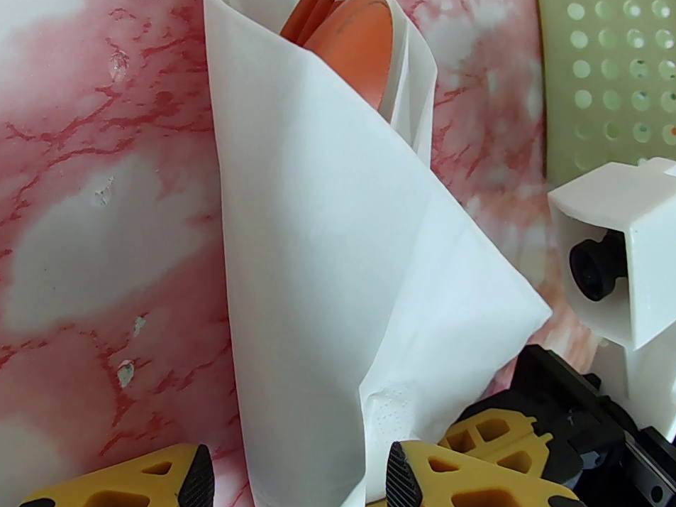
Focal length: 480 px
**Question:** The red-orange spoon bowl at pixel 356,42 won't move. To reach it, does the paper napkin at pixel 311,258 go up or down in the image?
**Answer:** up

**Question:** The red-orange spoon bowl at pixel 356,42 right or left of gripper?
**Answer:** right

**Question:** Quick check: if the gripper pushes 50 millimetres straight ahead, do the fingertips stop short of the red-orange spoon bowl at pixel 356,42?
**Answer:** nope

